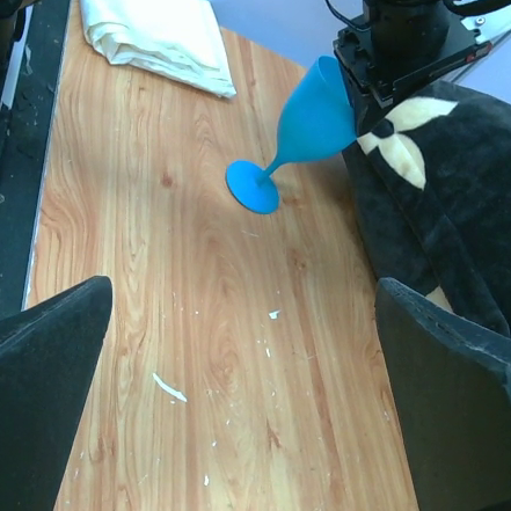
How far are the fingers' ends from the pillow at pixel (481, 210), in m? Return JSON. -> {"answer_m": 0.384}
